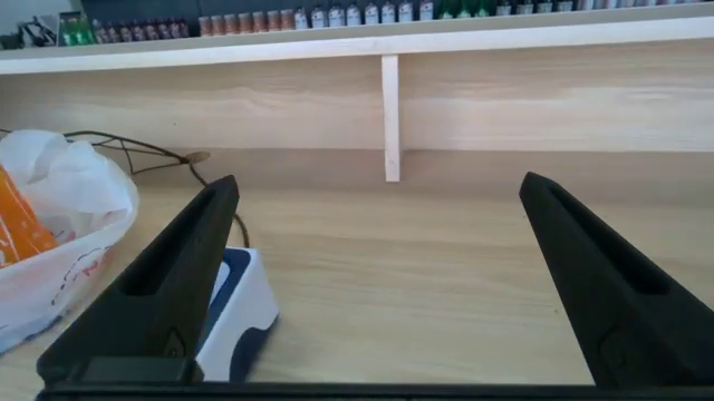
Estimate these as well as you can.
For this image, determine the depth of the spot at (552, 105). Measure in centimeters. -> Estimated at 46.0 cm.
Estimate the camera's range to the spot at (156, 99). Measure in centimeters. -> 60.5 cm, roughly.
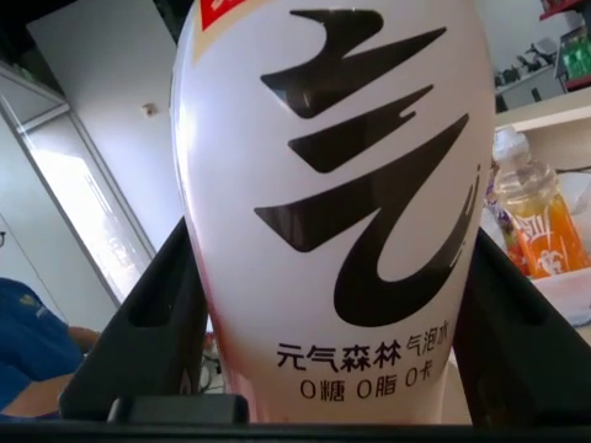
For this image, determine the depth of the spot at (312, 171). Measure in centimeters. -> Estimated at 6.4 cm.
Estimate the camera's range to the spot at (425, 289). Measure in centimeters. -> 7.5 cm, roughly.
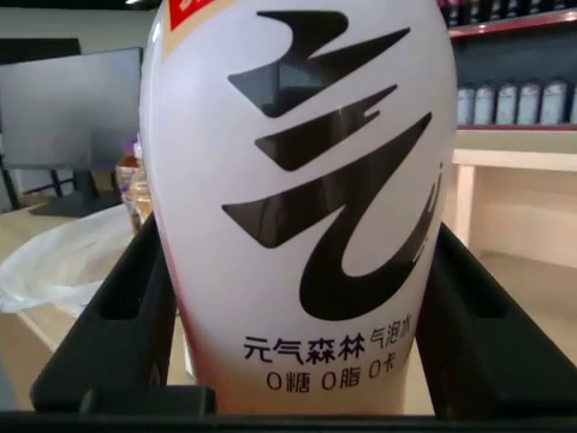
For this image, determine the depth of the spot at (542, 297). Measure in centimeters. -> Estimated at 48.4 cm.
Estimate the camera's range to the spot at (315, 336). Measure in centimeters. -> 7.8 cm, roughly.
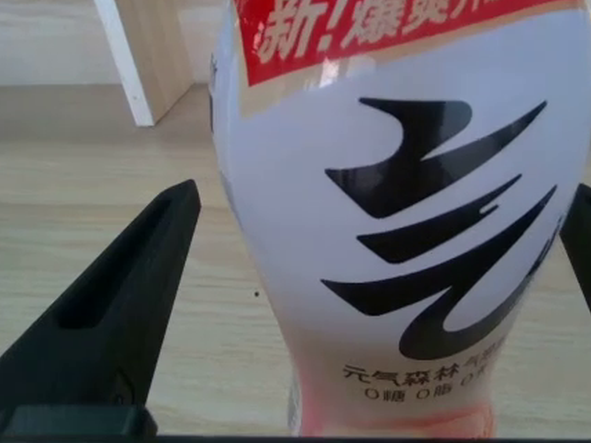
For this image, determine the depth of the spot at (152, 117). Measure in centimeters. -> Estimated at 42.9 cm.
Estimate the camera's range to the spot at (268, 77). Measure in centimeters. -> 6.2 cm, roughly.
